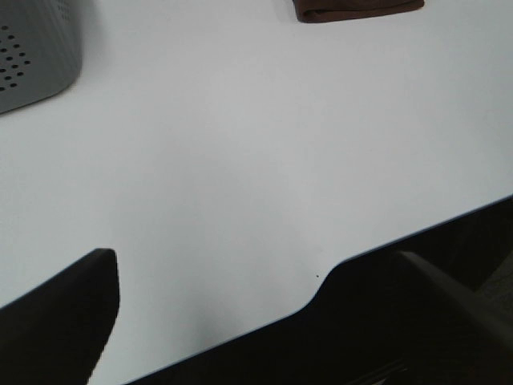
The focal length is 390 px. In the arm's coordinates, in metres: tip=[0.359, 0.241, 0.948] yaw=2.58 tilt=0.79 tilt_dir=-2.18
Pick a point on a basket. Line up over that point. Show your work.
Basket: at (35, 57)
Spot straight below the gripper: (235, 325)
Error right in the picture ≈ -0.183 m
Error up in the picture ≈ 0.216 m
Picture right, in the arm's axes = (cos(yaw), sin(yaw)) = (cos(2.58), sin(2.58)) = (-0.846, 0.533)
Picture up, in the arm's axes = (-sin(yaw), cos(yaw)) = (-0.533, -0.846)
Move = error right × picture right + error up × picture up = -0.183 × (-0.846, 0.533) + 0.216 × (-0.533, -0.846) = (0.040, -0.280) m
Target = tip + move = (0.359, 0.241) + (0.040, -0.280) = (0.399, -0.039) m
Distance to move = √(0.040² + (-0.280)²) = 0.283 m
Lined up already (within 0.02 m)? 0.283 ≥ 0.02, so no
